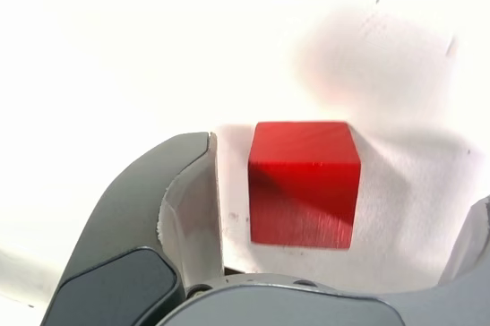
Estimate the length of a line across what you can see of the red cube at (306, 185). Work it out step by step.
True size ≈ 3.6 cm
Edges: (248, 185), (358, 185)
Size in pixels = 358 − 248 = 110 px
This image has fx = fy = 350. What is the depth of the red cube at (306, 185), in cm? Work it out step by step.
Distance = focal length × true size ÷ size in pixels = 350 × 3.6 ÷ 110 = 11.5 cm
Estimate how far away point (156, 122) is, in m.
0.175
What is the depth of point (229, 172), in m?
0.180
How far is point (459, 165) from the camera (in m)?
0.154
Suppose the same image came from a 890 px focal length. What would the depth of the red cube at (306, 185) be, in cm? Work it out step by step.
Distance = focal length × true size ÷ size in pixels = 890 × 3.6 ÷ 110 = 29.1 cm
